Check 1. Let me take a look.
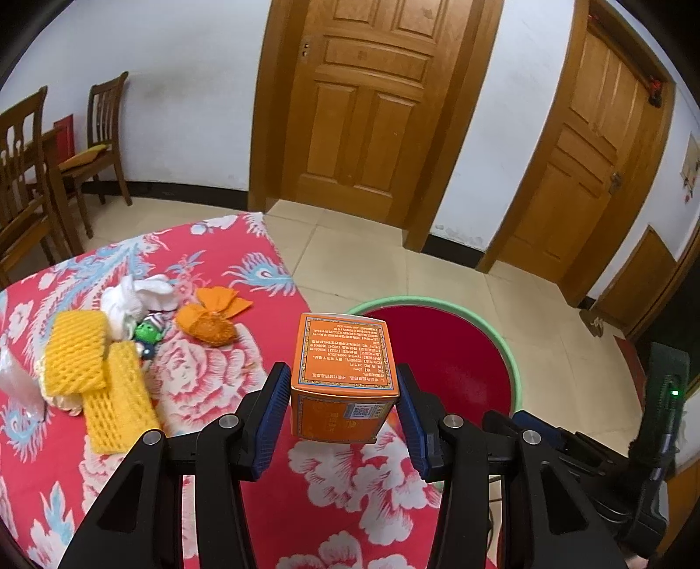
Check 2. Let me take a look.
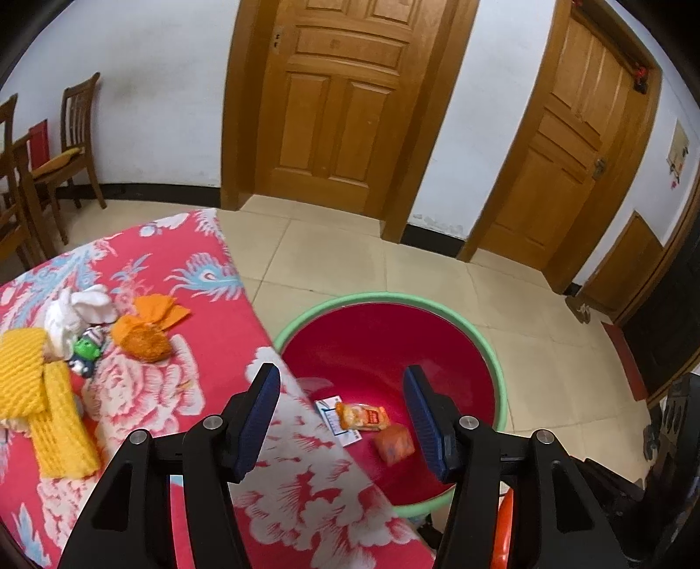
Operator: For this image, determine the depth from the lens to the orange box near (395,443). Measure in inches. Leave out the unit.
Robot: 14.8
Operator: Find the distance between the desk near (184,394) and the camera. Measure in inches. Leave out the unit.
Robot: 6.4
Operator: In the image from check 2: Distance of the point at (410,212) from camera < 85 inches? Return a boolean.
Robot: True
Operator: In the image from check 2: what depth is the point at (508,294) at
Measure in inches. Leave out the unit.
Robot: 52.0
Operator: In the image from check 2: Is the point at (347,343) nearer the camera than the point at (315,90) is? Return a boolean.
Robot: True
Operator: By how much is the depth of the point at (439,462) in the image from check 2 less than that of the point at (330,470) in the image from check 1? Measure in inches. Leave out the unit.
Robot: 3.9
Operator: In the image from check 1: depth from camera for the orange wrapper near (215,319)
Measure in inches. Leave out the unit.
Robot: 8.3
